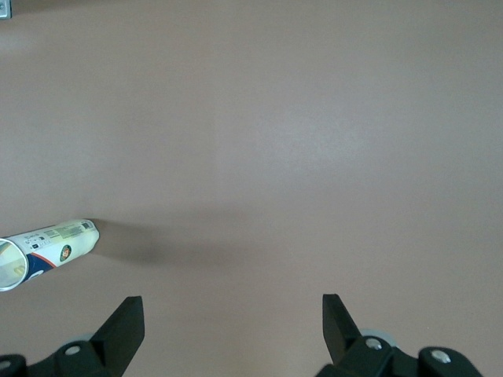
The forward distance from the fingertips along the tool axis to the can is 10.6 inches.
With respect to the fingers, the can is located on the left.
